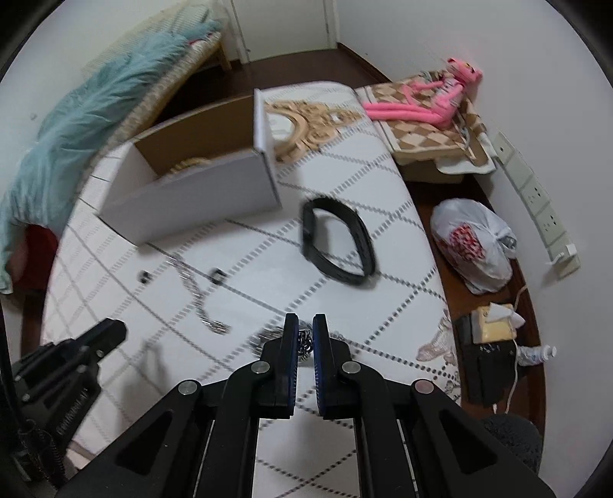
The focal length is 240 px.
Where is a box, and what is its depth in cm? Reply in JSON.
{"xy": [148, 204], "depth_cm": 17.4}
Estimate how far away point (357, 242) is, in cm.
18.5
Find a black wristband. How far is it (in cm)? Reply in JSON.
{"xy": [358, 230], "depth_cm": 18.0}
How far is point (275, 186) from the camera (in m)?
0.19
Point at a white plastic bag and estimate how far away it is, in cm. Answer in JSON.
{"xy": [475, 241], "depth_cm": 45.0}
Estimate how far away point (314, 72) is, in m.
1.32
